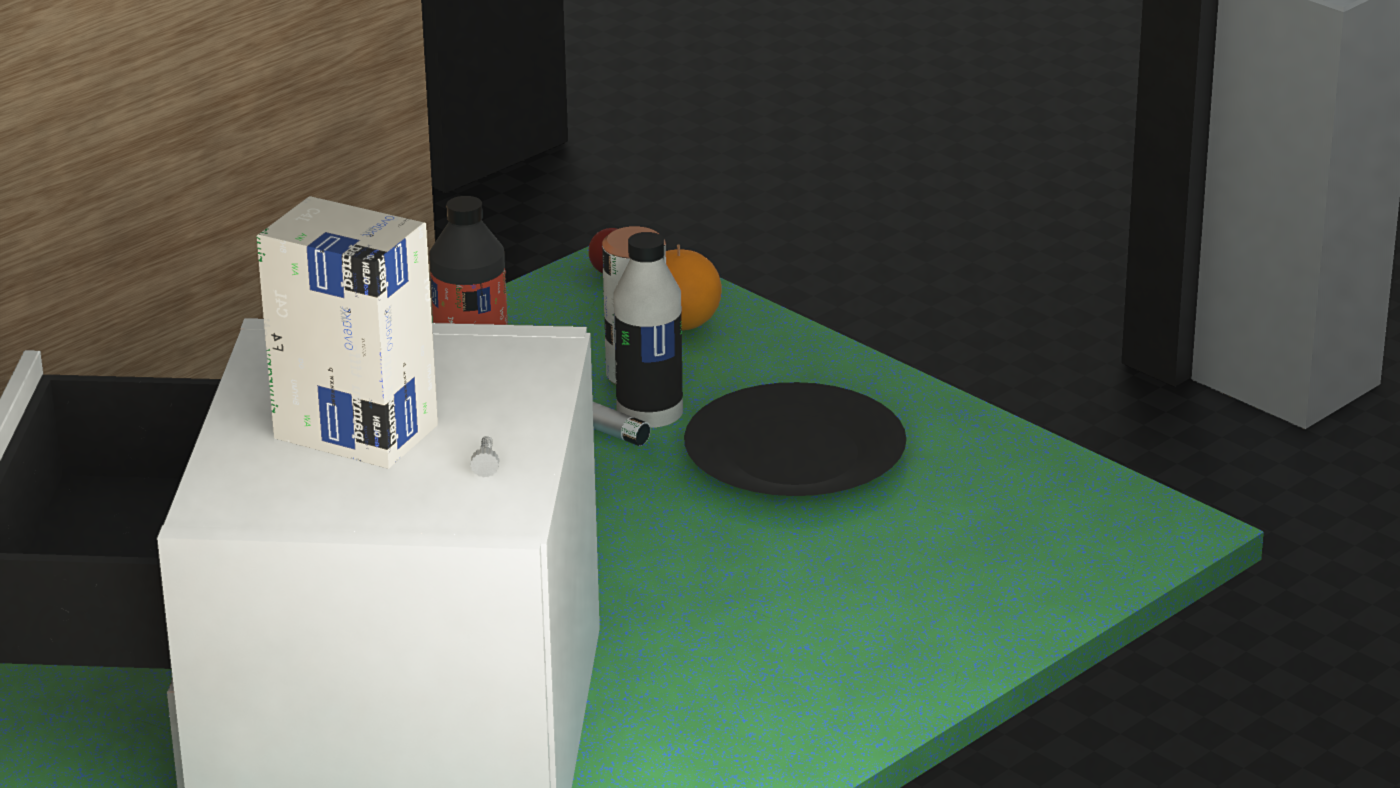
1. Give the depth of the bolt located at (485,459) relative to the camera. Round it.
~2.2 metres
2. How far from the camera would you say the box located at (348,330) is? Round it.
~2.2 metres
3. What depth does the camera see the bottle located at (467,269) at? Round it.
~2.8 metres
